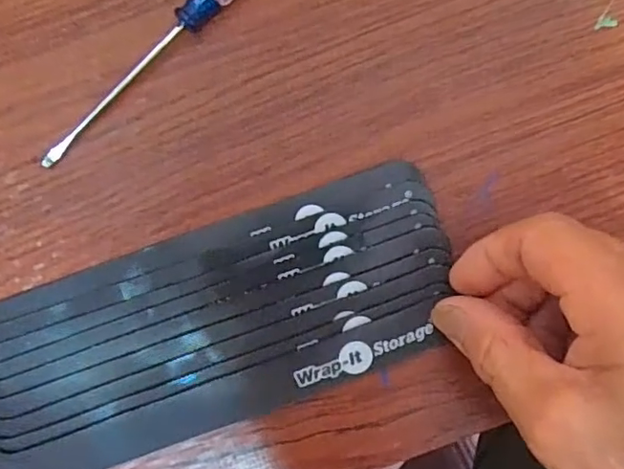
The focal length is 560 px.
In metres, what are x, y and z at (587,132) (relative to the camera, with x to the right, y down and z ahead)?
(0.110, -0.041, 0.224)

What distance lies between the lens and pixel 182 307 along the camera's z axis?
0.212 metres

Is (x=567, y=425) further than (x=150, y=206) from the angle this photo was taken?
No

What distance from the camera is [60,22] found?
0.216m

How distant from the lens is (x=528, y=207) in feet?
0.727

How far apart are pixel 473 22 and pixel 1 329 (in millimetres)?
219

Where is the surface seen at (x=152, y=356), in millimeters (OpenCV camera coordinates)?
(-60, 46, 208)

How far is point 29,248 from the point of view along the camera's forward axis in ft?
0.703

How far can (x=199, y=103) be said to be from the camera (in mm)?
218

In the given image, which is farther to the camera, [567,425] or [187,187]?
[187,187]

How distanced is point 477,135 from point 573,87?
4.4cm

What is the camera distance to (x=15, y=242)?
0.699 feet

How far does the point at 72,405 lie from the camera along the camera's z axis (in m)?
0.205

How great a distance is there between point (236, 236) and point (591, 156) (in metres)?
0.144

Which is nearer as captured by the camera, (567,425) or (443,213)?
(567,425)

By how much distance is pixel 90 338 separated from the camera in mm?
208

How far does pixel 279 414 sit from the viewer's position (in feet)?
0.699

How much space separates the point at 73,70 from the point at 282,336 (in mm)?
134

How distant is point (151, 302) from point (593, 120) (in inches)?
7.45

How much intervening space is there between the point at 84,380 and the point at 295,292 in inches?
3.36

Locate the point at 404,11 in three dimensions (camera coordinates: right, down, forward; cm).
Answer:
(3.7, -8.9, 22.4)
